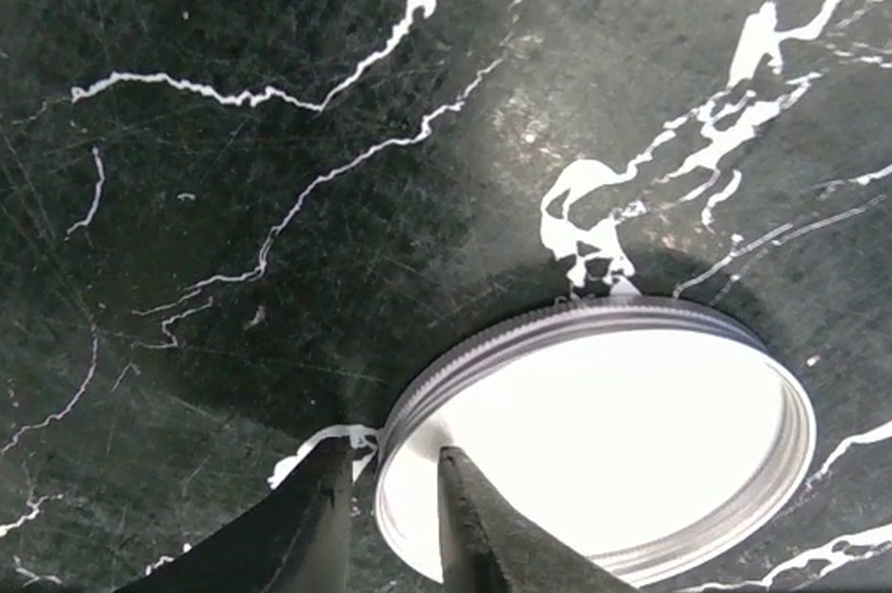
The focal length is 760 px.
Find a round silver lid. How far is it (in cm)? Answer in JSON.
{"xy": [620, 406], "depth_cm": 14.2}
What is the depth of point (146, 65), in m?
0.096
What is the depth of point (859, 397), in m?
0.151
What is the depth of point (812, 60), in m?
0.100
